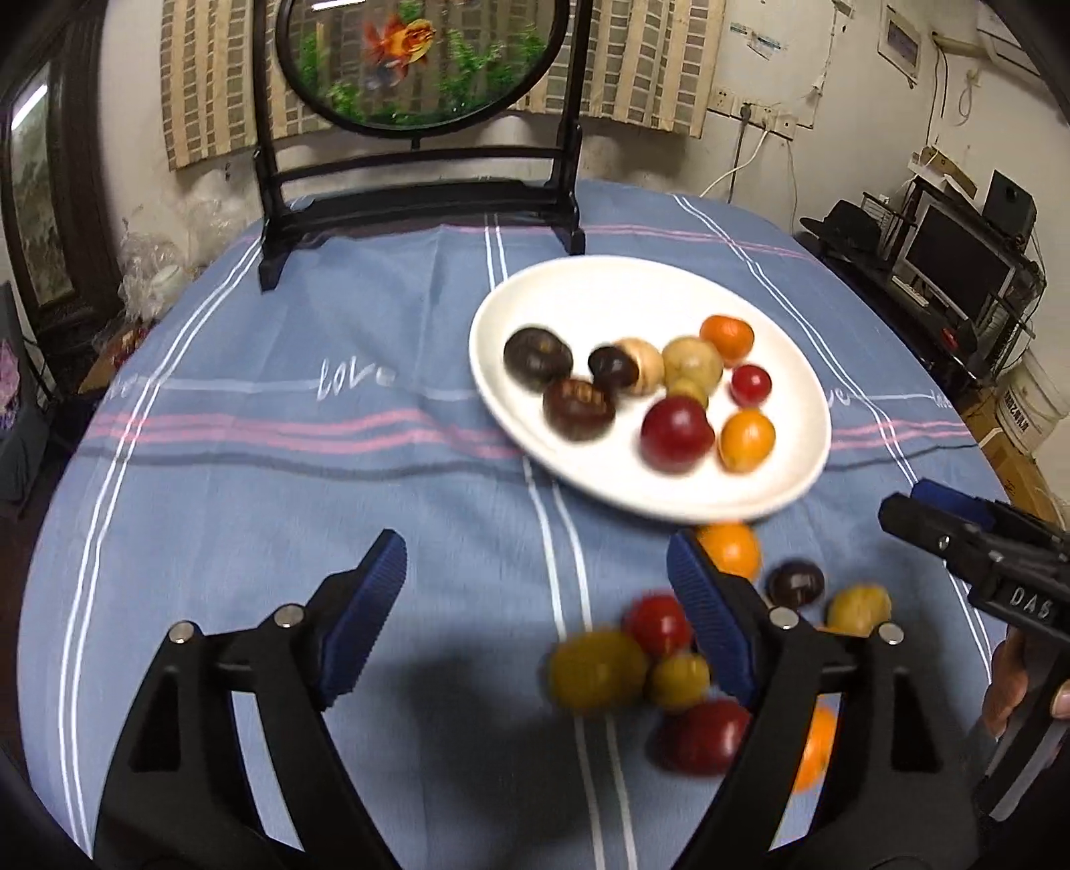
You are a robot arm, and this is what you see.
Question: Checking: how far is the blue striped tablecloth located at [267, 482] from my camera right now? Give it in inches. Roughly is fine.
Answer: That's 8 in.

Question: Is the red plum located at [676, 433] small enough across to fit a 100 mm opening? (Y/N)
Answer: Y

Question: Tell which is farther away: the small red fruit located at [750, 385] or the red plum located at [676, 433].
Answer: That would be the small red fruit.

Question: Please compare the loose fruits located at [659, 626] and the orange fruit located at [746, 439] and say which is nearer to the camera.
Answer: It's the loose fruits.

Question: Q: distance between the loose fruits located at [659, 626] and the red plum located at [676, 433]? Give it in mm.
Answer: They're about 98 mm apart.

